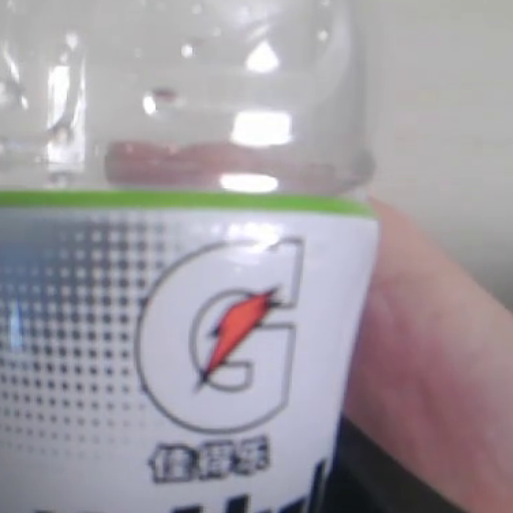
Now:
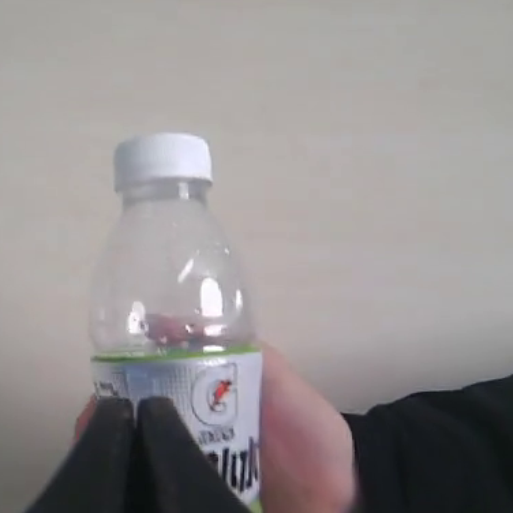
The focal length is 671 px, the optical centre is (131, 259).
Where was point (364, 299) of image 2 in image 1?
[487, 131]
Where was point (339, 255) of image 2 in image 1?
[451, 54]
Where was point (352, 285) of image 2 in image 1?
[469, 107]
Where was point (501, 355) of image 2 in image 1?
out of view
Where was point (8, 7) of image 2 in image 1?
out of view
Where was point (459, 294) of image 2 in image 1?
out of view
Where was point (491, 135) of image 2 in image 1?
out of view
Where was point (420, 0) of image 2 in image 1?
out of view
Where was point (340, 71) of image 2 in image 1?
out of view
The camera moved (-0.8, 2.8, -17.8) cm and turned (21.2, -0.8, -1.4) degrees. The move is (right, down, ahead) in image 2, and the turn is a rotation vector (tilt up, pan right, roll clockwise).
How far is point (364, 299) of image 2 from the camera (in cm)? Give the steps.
Match in image 1: (487, 131)
Lens distortion: small
With the camera's turn undone = (487, 131) rotated by (-21.2, 0.8, 1.4) degrees = (500, 391)
Shift in x = 500 − 364 = 136 px
Pixels from centre = 500 − 131 = 369 px
Depth = (focal length × move right − pixels from centre × move ahead) / shift = (671 × (-0.8) − 369 × (-17.8)) / 136 = (-536.8 − (-6568.2)) / 136 = 6031.4 / 136 = 44.3 cm
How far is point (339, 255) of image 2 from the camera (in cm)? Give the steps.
Match in image 1: (451, 54)
Lens distortion: small
With the camera's turn undone = (451, 54) rotated by (-21.2, 0.8, 1.4) degrees = (452, 316)
Shift in x = 452 − 339 = 113 px
Pixels from centre = 452 − 131 = 321 px
Depth = (focal length × move right − pixels from centre × move ahead) / shift = (671 × (-0.8) − 321 × (-17.8)) / 113 = (-536.8 − (-5713.8)) / 113 = 5177 / 113 = 45.8 cm
